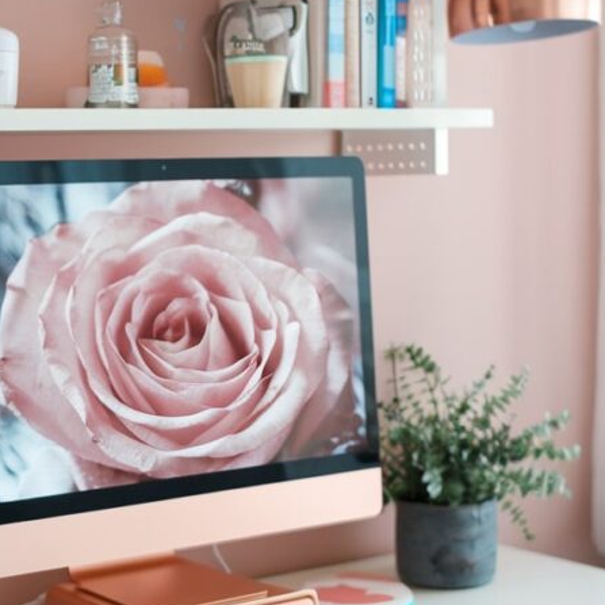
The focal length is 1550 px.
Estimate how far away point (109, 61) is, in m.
1.81
